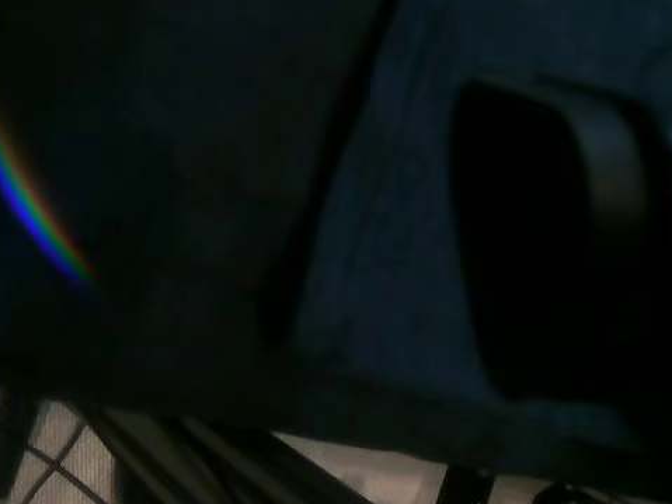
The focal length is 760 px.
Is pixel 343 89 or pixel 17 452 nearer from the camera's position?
pixel 343 89

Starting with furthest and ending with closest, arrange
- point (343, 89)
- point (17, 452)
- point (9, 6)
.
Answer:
1. point (17, 452)
2. point (343, 89)
3. point (9, 6)

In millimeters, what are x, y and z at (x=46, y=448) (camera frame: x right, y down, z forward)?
(-356, 242, 924)

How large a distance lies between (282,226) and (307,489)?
28.8cm

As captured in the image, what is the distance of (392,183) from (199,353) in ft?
0.211

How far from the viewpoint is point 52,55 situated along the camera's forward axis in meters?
0.134

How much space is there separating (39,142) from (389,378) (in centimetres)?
11.3

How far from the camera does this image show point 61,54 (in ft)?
0.441

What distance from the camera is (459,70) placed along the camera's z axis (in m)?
0.204

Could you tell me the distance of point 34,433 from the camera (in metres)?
0.907

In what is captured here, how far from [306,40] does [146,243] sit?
5.9cm

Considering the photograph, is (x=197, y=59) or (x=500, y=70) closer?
(x=197, y=59)

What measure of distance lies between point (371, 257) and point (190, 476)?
31.1 cm

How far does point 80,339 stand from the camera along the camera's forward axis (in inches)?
5.92

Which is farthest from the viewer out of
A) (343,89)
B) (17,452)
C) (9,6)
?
(17,452)

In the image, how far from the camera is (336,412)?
203 mm

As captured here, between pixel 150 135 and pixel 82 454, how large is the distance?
899 mm

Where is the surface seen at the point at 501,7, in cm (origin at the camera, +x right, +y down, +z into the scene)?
(4.4, -6.7, 21.1)

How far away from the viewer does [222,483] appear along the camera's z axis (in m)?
0.441

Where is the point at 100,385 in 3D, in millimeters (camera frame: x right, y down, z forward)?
(-49, 28, 156)

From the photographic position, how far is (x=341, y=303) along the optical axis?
19.1cm

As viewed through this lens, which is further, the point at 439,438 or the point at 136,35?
the point at 439,438

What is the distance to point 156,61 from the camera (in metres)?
0.147
